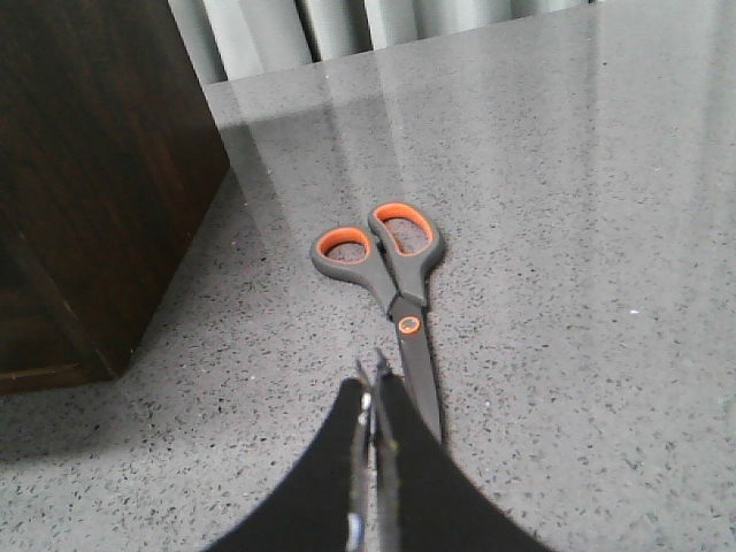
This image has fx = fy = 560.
Input: In gripper-forward terms, how far away is the scissors located at (395, 275) from the tips? Give it in centimeters. Round it. Just the number.
Output: 19
Input: For the next grasp on the scissors located at (395, 275), shift left or shift right?
Output: right
